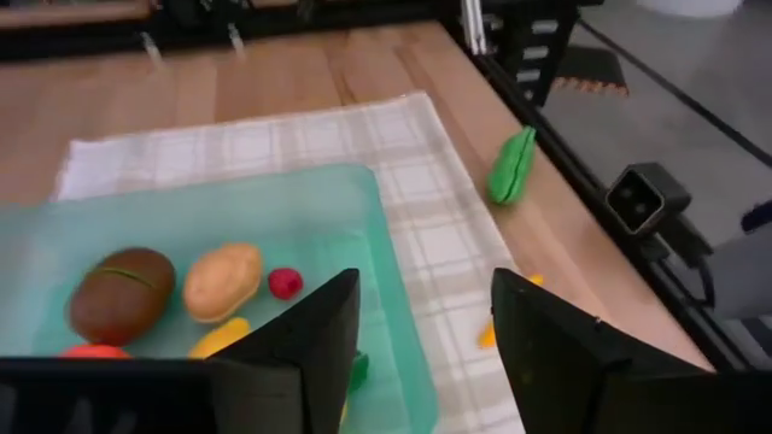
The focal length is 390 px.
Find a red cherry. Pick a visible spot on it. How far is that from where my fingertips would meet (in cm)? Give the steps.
Where the fingertips would meet: pixel (425, 289), depth ≈ 11.0 cm
Red cherry: pixel (285, 281), depth ≈ 27.2 cm
Forward = object depth − fingertip depth = 27.2 − 11.0 = 16.2 cm
Right of the fingertips ≈ -8.3 cm
Down from the fingertips ≈ 2.3 cm
Straight-line distance = √(forward² + right² + down²) = √(16.2² + (-8.3)² + 2.3²) = 18.3 cm
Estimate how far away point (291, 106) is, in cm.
44.5
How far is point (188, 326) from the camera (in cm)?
26.6
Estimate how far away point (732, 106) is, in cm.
203.8
